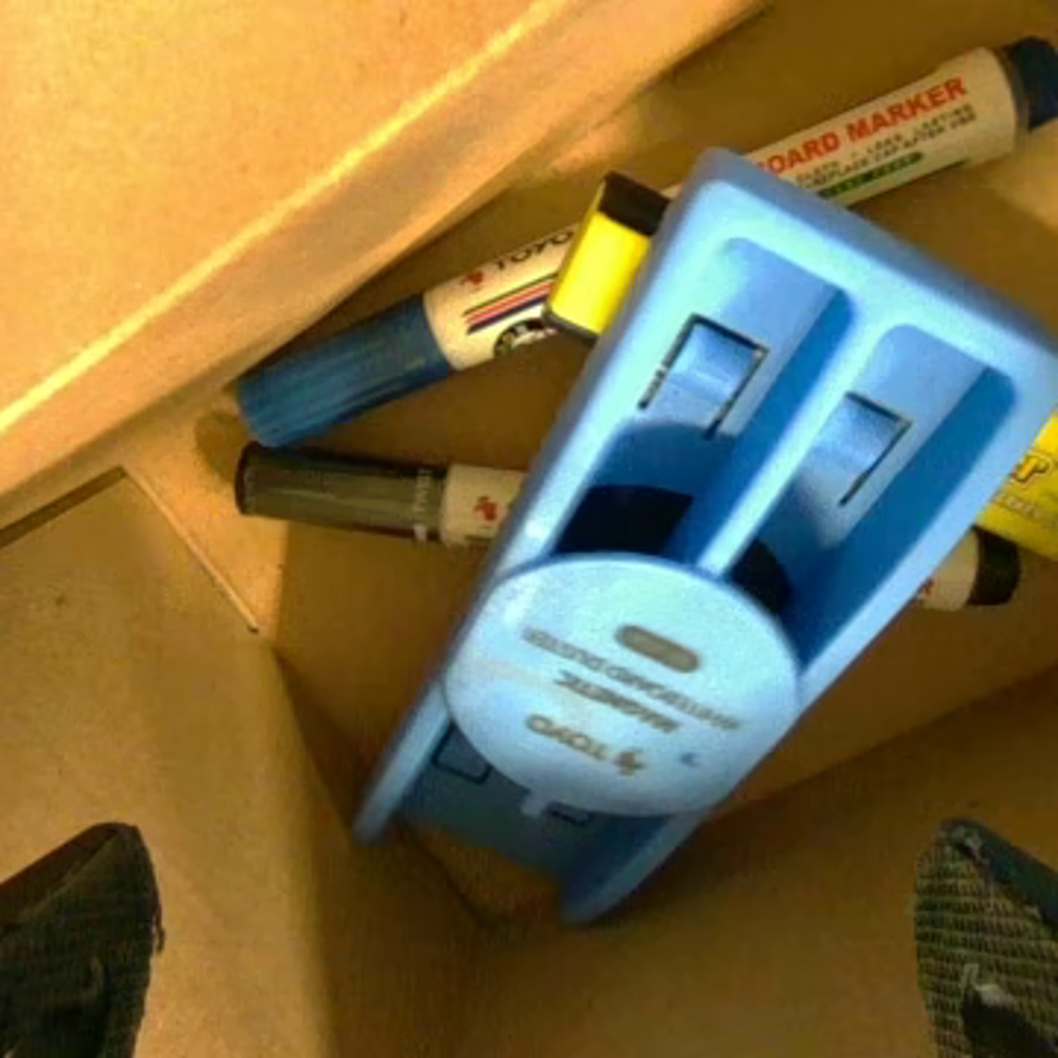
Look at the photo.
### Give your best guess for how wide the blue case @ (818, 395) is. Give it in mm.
Roughly 53 millimeters.

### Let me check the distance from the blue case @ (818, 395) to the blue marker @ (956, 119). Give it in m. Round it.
Roughly 0.06 meters.

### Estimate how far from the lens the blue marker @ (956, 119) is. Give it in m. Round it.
Depth: 0.14 meters.

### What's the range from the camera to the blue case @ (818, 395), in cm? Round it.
Its depth is about 12 centimeters.

